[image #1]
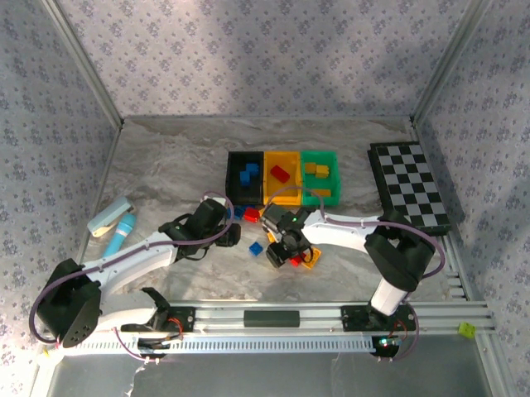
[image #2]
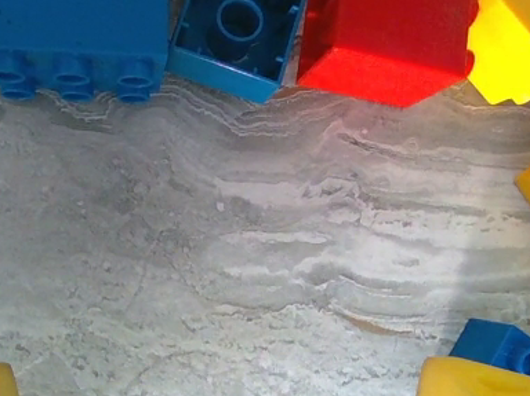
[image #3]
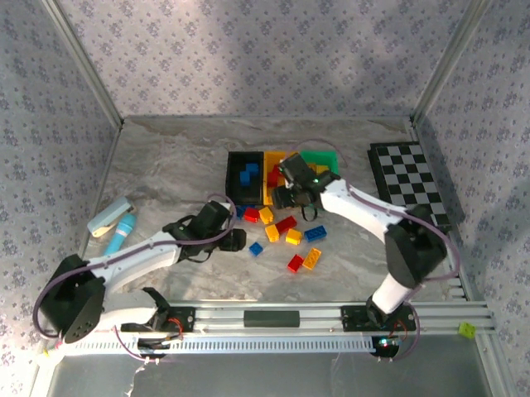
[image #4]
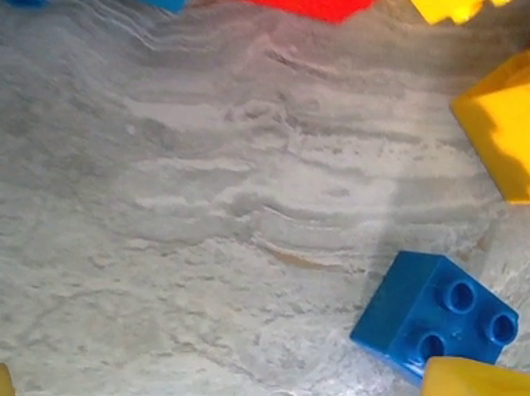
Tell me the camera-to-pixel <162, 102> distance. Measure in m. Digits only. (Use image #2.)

0.162

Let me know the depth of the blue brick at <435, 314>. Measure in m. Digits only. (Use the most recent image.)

0.150

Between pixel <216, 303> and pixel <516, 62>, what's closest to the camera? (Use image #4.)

pixel <216, 303>

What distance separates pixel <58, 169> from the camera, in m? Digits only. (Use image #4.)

0.135

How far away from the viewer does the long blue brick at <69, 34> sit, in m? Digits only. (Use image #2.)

0.125

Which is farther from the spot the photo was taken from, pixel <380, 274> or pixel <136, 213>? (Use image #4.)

pixel <380, 274>

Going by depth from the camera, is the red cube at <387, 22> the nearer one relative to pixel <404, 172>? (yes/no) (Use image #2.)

yes

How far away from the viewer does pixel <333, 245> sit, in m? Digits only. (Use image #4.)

0.162

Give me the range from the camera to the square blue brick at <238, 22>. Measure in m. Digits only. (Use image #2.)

0.153

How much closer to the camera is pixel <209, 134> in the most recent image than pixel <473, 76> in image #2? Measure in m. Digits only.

0.037

